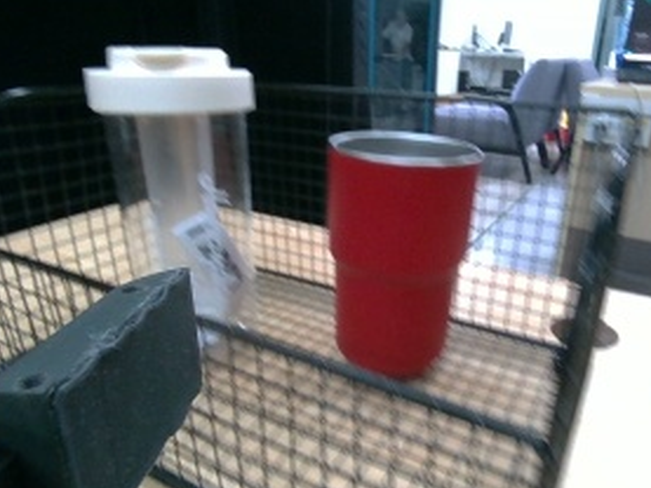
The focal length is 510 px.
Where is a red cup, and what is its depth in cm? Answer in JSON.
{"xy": [400, 256], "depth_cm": 26.7}
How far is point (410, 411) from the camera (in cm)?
29.2
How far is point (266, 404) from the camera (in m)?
0.301
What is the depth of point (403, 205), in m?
0.255
